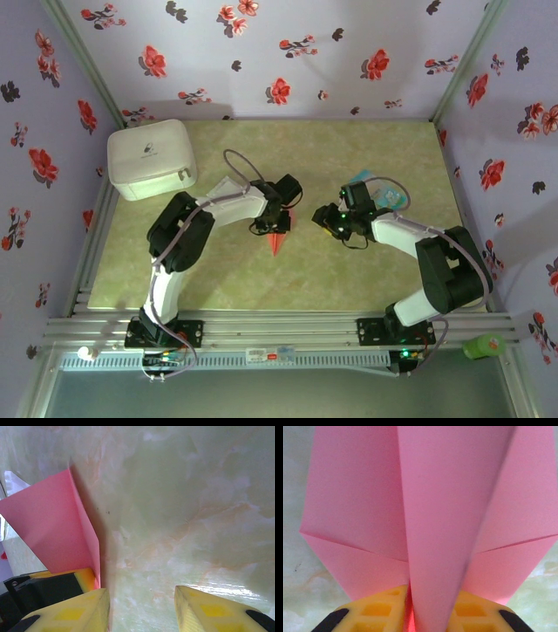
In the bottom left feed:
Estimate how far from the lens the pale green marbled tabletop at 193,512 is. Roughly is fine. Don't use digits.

ten centimetres

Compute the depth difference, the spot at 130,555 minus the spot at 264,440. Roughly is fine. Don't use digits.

eight centimetres

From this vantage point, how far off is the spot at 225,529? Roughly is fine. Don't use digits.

ten centimetres

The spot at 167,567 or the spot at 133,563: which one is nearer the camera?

the spot at 167,567

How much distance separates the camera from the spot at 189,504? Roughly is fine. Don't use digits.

eleven centimetres

